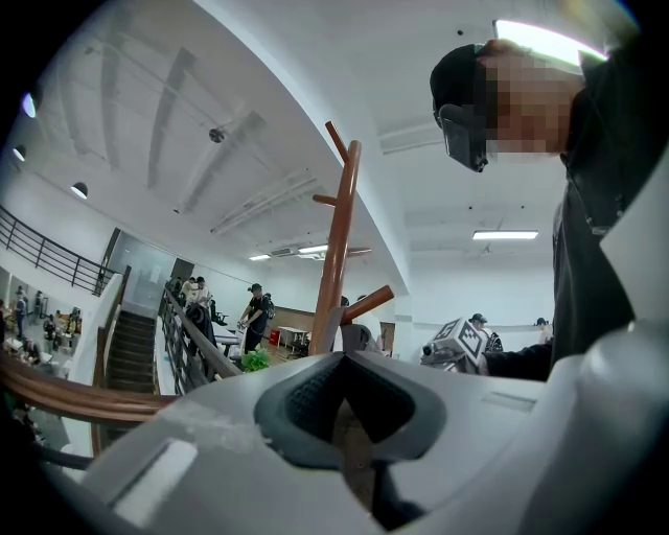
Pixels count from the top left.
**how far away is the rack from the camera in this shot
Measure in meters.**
Looking through the camera, the rack is about 0.2 metres away.

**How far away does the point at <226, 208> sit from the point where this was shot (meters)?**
The point at <226, 208> appears at a camera distance of 3.4 metres.

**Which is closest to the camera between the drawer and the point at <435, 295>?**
I don't see any drawer in this image.

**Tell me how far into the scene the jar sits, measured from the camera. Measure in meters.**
I'd need a view that shows the jar, and this one doesn't.

